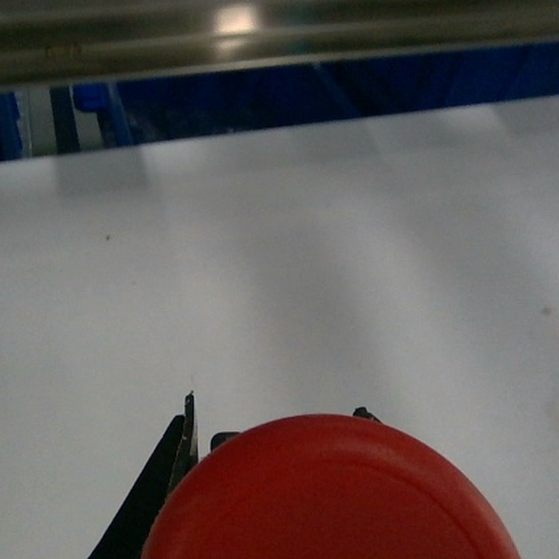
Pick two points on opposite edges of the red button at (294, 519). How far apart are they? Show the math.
Physical size ≈ 4.0 cm
Edge pixels: (156, 519), (499, 519)
Apparent size = 499 - 156 = 343 px
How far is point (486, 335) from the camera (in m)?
0.298
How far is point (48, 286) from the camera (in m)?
0.286
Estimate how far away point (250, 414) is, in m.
0.261
